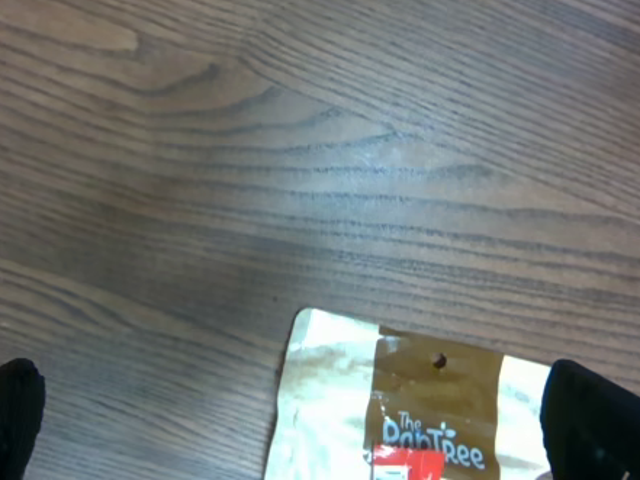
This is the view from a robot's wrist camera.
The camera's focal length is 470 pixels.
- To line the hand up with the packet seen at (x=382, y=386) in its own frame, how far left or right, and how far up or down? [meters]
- right by 0.050 meters and down by 0.114 meters
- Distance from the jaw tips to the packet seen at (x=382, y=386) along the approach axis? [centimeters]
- 11.2 centimeters
